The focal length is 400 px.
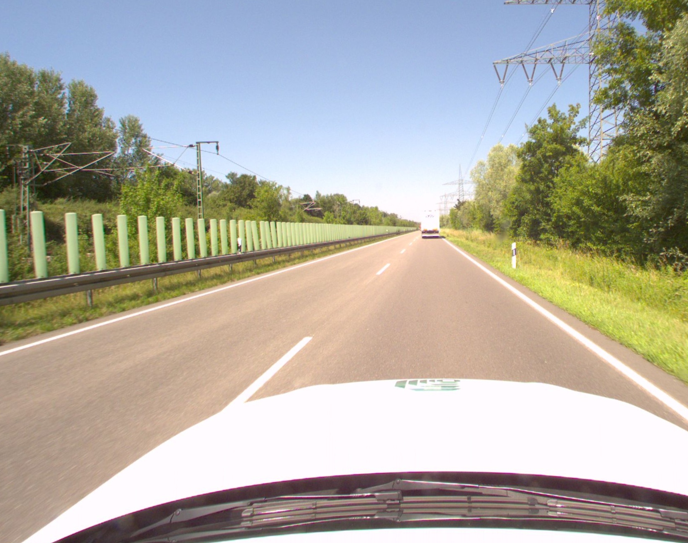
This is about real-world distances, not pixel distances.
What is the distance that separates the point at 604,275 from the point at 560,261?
4203 millimetres

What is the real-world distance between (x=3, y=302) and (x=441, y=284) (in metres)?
8.47

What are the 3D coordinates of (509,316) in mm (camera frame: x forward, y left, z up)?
(6611, -2845, -781)

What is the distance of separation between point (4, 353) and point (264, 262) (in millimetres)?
12427

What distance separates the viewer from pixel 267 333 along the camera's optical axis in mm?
6476

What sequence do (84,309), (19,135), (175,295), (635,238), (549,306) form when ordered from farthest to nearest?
(19,135) > (635,238) > (175,295) > (84,309) > (549,306)

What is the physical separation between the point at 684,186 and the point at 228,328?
1152 cm

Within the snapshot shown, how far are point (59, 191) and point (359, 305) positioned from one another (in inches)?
2081

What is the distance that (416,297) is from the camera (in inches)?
351

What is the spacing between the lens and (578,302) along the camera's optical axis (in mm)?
6885

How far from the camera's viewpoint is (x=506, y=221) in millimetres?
34860

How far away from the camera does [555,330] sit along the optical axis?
5.57m

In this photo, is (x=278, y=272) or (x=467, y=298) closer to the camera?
(x=467, y=298)

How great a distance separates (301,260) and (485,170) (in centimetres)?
2876

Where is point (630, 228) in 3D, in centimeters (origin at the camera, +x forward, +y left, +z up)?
(1360, -1097, 155)

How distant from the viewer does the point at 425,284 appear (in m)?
10.9

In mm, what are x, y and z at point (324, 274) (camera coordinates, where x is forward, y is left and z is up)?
(14706, 539, -52)

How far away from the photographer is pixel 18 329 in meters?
7.38

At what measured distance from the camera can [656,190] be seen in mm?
10958

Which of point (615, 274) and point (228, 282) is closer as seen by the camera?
point (615, 274)

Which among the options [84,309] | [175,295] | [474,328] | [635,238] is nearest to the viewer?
[474,328]

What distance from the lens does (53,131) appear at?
161 ft
